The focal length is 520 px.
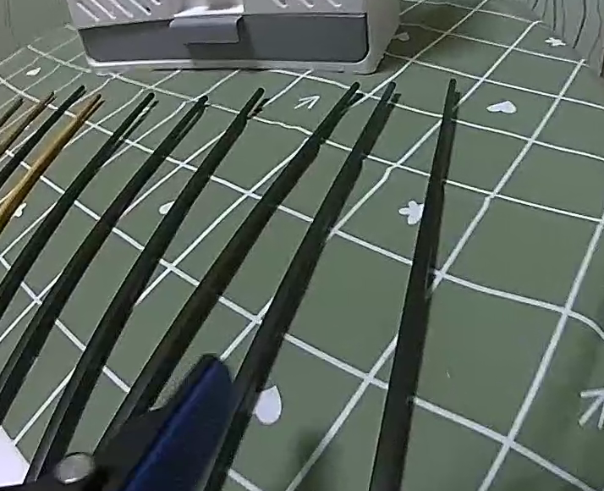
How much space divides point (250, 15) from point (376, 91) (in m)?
0.09

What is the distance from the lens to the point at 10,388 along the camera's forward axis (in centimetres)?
18.2

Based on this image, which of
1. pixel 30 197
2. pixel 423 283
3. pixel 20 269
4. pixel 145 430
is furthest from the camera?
pixel 30 197

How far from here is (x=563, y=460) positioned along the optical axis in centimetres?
13.5

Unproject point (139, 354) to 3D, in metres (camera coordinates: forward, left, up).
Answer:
(0.184, 0.062, -0.040)

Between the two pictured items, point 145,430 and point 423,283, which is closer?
point 145,430

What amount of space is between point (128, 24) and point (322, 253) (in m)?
0.24

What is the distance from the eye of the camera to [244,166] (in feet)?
0.82

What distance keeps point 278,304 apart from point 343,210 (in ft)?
0.17

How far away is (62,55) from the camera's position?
426 mm

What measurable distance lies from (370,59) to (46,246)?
0.679 feet

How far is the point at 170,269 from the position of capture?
0.692 feet

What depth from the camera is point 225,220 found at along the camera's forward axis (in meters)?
0.23

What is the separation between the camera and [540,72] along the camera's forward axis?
0.912 ft

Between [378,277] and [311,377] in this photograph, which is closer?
[311,377]

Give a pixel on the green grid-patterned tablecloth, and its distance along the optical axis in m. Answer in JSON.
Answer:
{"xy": [518, 222], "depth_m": 0.192}

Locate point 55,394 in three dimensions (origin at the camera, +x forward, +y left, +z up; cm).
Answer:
(17.8, 9.7, -5.6)

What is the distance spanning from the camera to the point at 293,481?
0.466 ft
